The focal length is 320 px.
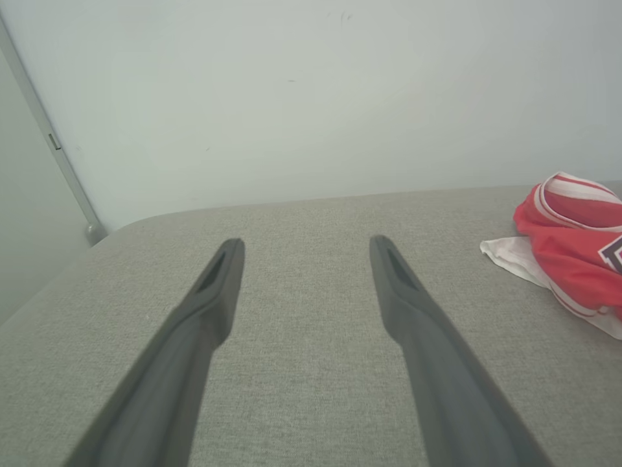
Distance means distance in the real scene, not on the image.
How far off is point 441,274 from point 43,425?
1.109 feet

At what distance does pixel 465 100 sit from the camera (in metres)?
0.582

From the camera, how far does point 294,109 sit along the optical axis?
0.626m

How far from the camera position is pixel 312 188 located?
0.709 m

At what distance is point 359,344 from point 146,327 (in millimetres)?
192

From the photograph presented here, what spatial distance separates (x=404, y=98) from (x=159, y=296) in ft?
1.758

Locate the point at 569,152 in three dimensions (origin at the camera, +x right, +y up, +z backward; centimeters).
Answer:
(52.4, 16.5, -60.7)

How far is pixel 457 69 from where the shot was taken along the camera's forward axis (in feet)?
1.825

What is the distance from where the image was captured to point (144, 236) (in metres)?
0.467

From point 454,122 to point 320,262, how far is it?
455mm

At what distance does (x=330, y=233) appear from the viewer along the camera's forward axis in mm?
386

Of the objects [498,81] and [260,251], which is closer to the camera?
[260,251]

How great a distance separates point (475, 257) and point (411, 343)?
0.897 ft

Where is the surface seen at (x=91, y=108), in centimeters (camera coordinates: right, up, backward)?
(-47.3, 26.8, -66.9)

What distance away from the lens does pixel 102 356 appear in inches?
10.65

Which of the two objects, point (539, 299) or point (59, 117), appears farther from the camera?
point (59, 117)

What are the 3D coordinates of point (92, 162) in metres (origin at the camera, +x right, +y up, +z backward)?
(-0.511, 0.166, -0.736)

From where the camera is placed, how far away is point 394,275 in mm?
86

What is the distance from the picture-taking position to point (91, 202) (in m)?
0.797

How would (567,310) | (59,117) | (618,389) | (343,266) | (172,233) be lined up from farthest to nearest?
(59,117) > (172,233) > (343,266) > (567,310) > (618,389)

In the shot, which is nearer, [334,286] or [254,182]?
[334,286]

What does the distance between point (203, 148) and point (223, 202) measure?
5.12 inches

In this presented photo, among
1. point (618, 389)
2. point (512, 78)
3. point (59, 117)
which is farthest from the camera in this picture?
point (59, 117)
